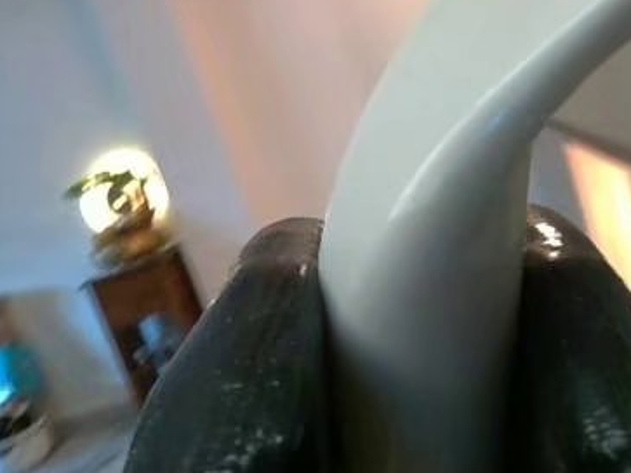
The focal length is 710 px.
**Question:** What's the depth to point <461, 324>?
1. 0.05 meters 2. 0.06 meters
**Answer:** 2. 0.06 meters

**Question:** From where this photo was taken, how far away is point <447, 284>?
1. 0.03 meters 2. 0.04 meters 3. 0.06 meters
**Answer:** 3. 0.06 meters

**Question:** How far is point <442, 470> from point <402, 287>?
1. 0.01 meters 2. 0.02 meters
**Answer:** 2. 0.02 meters

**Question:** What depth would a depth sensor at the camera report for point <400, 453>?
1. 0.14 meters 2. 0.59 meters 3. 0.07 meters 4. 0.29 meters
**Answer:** 3. 0.07 meters

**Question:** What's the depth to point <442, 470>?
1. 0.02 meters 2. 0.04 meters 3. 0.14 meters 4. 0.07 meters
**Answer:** 4. 0.07 meters

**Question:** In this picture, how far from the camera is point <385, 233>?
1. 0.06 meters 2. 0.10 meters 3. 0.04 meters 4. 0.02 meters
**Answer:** 1. 0.06 meters

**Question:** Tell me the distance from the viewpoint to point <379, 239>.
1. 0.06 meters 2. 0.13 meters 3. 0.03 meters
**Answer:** 1. 0.06 meters

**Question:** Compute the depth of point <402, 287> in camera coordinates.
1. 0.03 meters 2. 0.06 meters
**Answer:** 2. 0.06 meters

